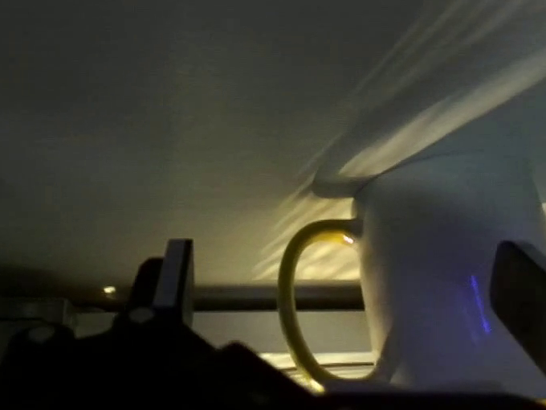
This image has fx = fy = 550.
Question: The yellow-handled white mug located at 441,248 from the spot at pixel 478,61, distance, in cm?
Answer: 7.1

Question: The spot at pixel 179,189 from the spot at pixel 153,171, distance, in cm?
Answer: 1.8

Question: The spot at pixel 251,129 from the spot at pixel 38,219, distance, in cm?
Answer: 11.9

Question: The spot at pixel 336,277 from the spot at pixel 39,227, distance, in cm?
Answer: 18.2

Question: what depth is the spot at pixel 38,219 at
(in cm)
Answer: 25.3

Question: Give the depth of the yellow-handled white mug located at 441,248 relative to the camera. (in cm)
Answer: 21.6

